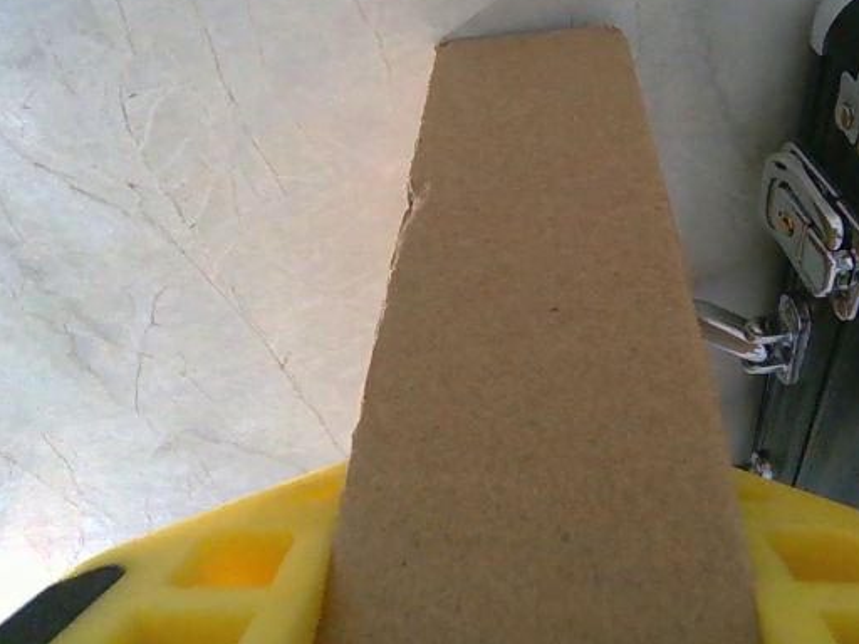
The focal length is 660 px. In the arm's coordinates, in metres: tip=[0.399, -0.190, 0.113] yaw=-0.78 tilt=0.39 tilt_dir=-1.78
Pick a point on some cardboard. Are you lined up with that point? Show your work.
Cardboard: pixel (539, 495)
Where the gripper would land: (441, 127)
Error right in the image ≈ -0.001 m
Error up in the image ≈ 0.025 m (measured in the arm's xy plane; from this camera angle, the point appears below the landing spot)
Image right, in the arm's axes = (cos(yaw), sin(yaw)) = (cos(-0.78), sin(-0.78)) = (0.711, -0.703)
Image up, in the arm's axes = (-sin(yaw), cos(yaw)) = (0.703, 0.711)
Move = error right × image right + error up × image up = -0.001 × (0.711, -0.703) + 0.025 × (0.703, 0.711) = (0.017, 0.018) m
New position = tip + move = (0.399, -0.190) + (0.017, 0.018) = (0.416, -0.172) m
Distance to move = √(0.017² + 0.018²) = 0.025 m
Lined up (within 0.02 m)? 0.025 ≥ 0.02, so no
